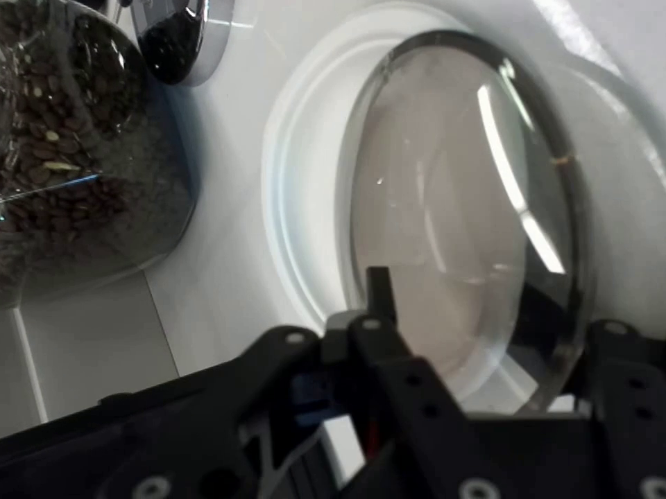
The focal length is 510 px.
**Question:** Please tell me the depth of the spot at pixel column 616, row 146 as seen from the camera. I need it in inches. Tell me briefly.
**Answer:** Estimated at 5 in.

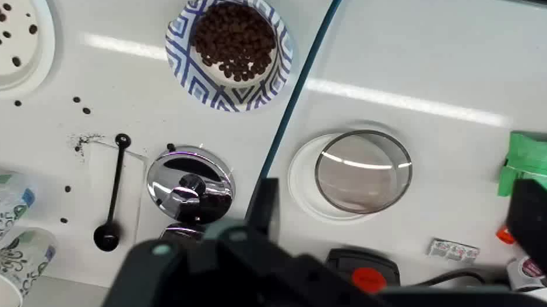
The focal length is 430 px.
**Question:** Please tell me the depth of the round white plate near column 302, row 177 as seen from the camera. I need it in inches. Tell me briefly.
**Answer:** Estimated at 24 in.

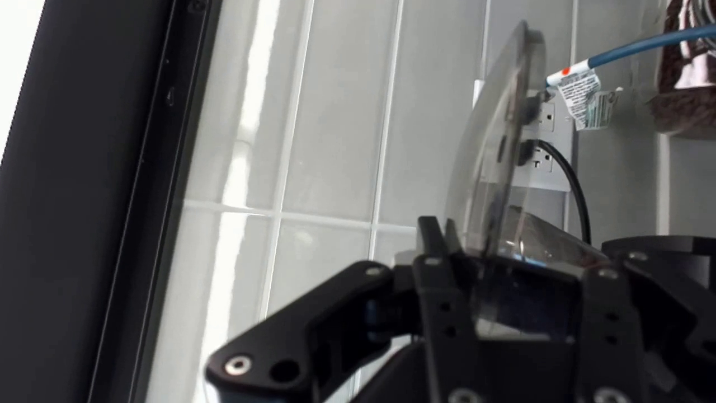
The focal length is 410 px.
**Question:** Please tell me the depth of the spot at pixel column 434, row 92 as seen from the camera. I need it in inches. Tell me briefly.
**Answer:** Estimated at 18 in.

